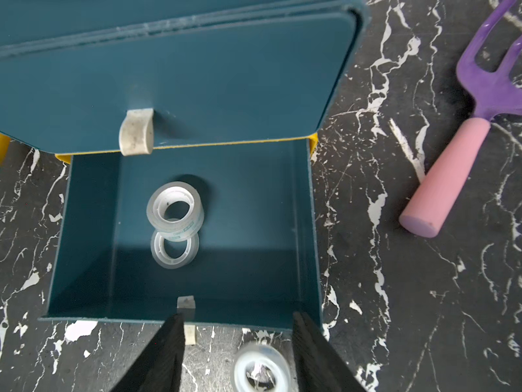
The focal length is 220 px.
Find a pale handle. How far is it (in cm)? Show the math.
Pixel: (423, 217)
Opposite edges: (413, 233), (485, 119)
Size in the image = sqrt((485 - 413)**2 + (233 - 119)**2) = 135 px
Real size ~ 10.5 cm
Distance from the camera = focal length * real size / size in the image = 220 * 10.5 / 135 = 17.1 cm
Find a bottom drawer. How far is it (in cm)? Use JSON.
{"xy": [251, 279], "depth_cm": 19.4}
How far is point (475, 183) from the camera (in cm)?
18.7
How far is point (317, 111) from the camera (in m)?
0.108
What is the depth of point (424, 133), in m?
0.200
